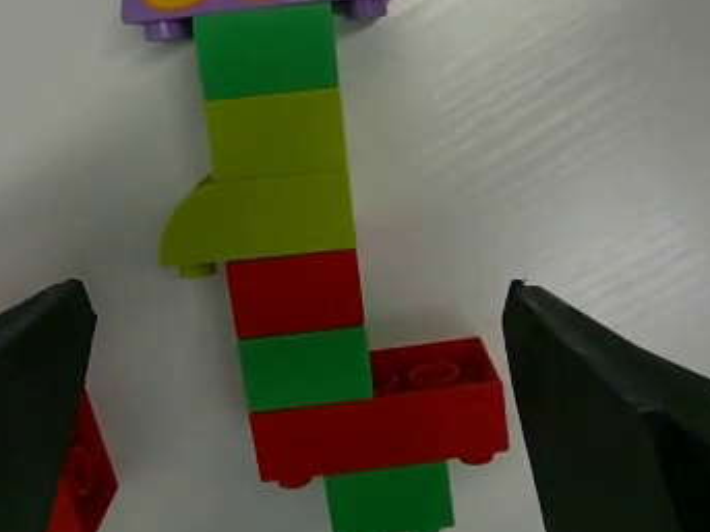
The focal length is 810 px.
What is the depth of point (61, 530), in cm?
20.7
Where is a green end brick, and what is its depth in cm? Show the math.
Pixel: (398, 499)
Endpoints: (330, 513), (449, 497)
Span in the image = √((449 − 330)² + (513 − 497)²) = 120 px
Physical span ≈ 3.1 cm
Depth = focal length × physical span / span in the image = 810 × 3.1 / 120 = 20.9 cm
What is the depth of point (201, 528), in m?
0.242
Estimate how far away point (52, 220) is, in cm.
22.4
